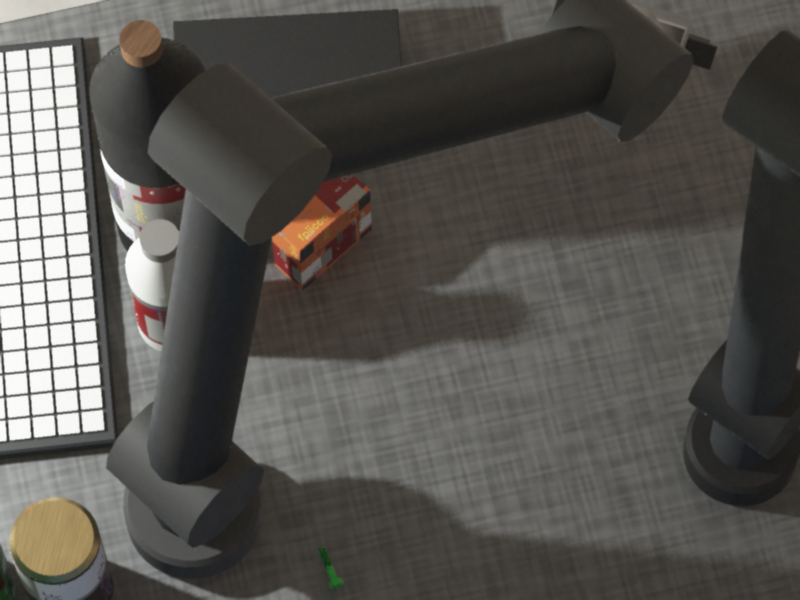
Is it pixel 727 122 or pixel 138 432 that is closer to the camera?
pixel 727 122

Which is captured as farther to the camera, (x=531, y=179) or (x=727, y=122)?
(x=531, y=179)

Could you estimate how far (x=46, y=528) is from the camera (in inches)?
92.41

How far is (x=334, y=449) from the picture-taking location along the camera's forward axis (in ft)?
8.204

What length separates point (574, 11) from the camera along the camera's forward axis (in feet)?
7.412

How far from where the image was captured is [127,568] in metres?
2.463

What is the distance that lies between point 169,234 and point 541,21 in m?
0.421

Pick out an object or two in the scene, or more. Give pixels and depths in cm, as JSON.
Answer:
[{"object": "can", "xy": [60, 552], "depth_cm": 234.0}, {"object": "bolt", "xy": [330, 569], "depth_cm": 245.3}]

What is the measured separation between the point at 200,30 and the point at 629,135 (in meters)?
0.456

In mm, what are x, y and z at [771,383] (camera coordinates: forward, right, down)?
(2284, 264, 59)

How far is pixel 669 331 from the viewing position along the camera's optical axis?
253.8 cm

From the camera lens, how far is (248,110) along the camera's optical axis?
2.014m

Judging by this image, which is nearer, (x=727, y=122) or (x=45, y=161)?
(x=727, y=122)

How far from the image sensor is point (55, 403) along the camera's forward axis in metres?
2.503

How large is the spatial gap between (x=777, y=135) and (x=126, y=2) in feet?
2.986

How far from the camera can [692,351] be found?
2.531 meters

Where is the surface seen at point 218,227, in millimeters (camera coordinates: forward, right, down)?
(2062, -117, -47)

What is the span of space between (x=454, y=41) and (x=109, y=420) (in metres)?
0.435
